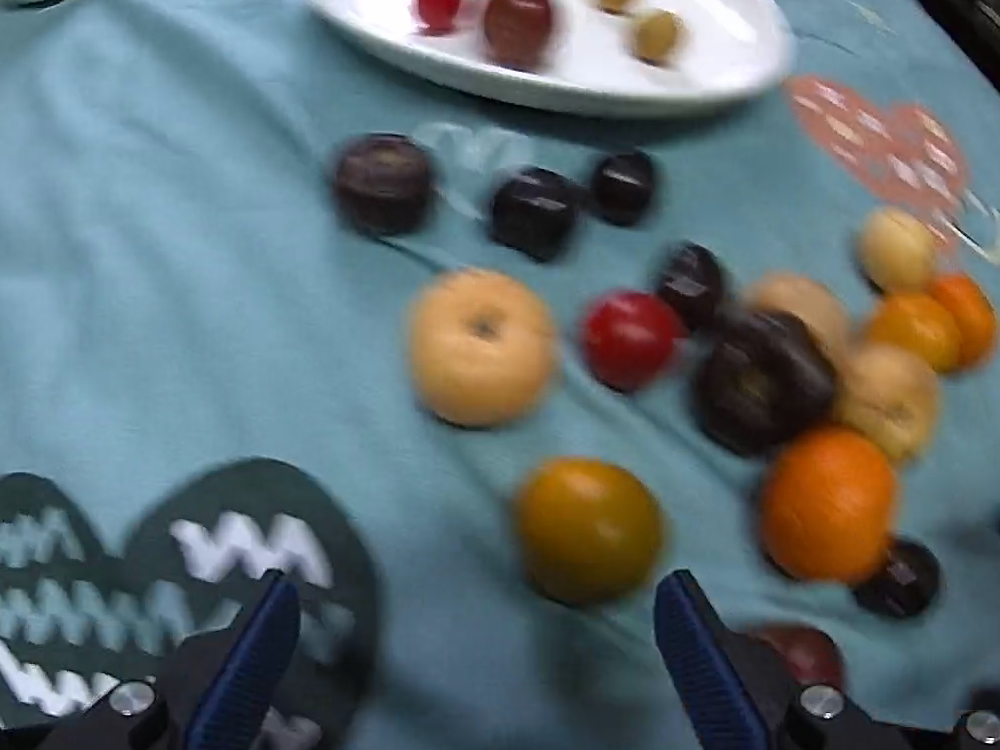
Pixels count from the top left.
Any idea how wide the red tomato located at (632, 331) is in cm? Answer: ~3 centimeters
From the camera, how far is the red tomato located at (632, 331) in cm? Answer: ~18 centimeters
